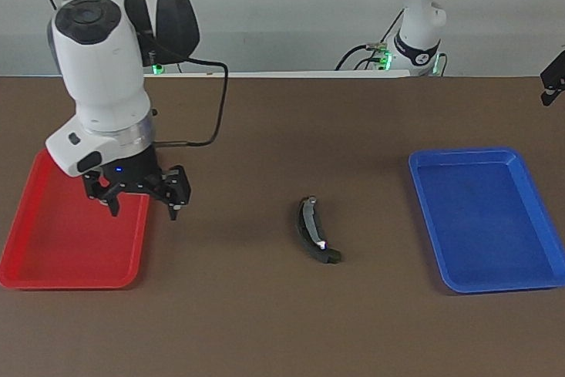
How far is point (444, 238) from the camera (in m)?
0.975
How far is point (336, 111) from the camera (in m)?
1.183
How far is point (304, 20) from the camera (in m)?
1.855
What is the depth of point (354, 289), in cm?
91.7
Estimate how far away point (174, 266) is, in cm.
93.7
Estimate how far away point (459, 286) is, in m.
0.912
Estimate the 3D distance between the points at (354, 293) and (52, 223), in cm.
63.3
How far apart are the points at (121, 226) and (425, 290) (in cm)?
62.6
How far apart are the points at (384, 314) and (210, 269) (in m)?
0.344
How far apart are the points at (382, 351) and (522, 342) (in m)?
0.257
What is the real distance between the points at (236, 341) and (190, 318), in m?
0.097
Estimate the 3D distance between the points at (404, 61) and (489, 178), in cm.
43.8
